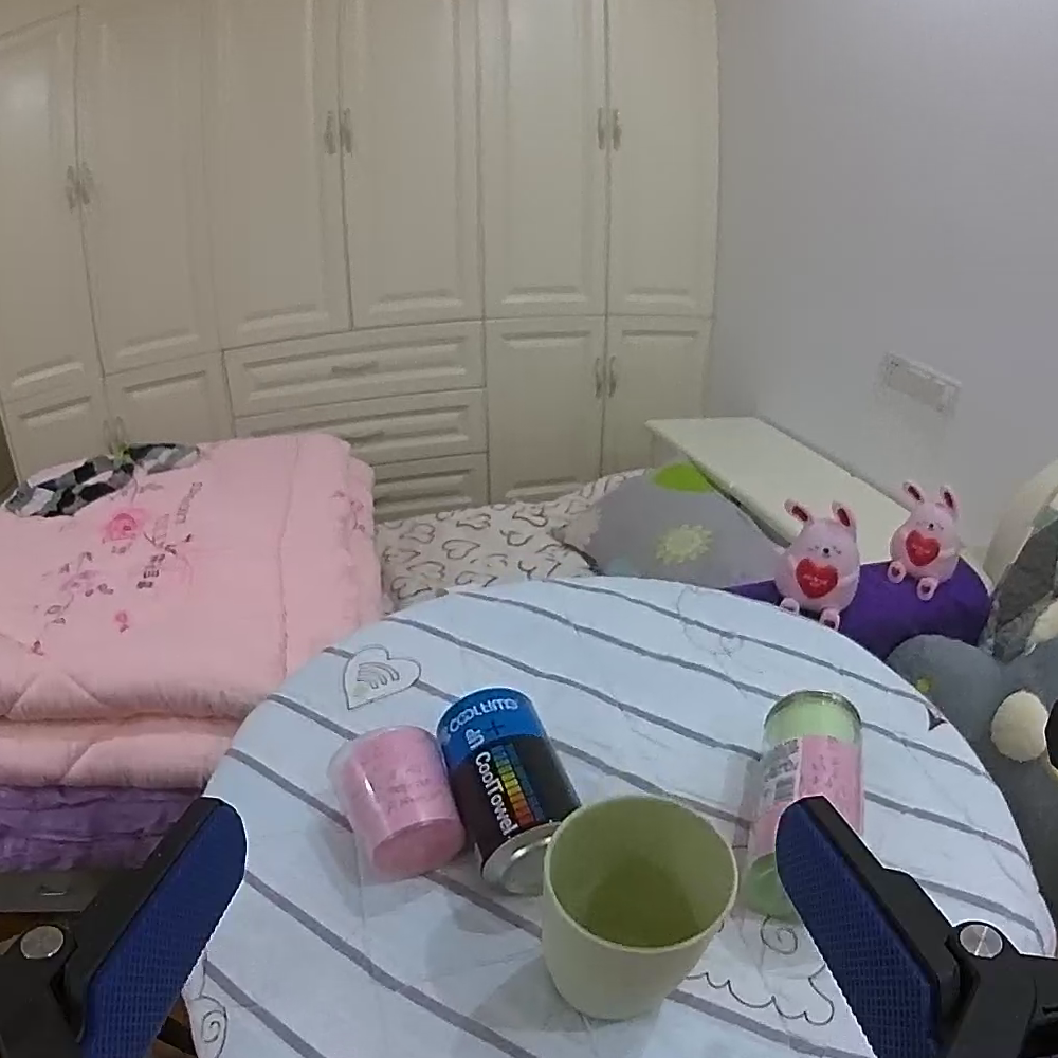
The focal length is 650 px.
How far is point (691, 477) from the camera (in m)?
1.50
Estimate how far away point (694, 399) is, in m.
2.17
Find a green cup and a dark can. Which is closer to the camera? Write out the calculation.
Green cup: at (637, 918), depth ~ 30.9 cm
Dark can: at (505, 786), depth ~ 34.2 cm
Comparison: 30.9 < 34.2
Answer: green cup
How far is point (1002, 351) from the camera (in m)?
0.95
